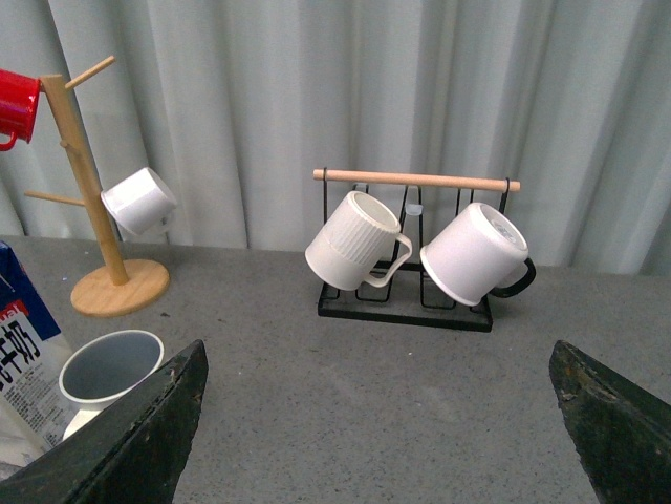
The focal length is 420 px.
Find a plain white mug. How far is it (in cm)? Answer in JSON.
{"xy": [474, 253], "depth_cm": 45.0}
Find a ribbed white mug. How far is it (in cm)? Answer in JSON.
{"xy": [355, 242], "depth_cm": 47.2}
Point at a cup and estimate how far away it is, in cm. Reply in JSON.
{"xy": [106, 372], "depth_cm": 38.2}
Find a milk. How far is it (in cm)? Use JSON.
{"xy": [21, 358], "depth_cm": 32.3}
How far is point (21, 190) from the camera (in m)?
0.716
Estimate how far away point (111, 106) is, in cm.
58.6
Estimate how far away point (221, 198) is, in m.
0.665
